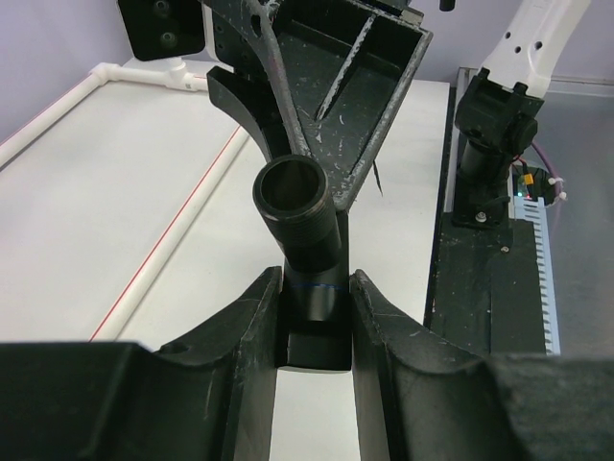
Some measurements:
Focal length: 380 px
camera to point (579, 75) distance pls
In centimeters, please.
66.7
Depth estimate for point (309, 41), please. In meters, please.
0.154
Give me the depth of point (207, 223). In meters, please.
0.519
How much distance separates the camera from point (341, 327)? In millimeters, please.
88
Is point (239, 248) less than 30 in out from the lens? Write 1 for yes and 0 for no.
1
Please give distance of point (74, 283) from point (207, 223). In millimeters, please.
181
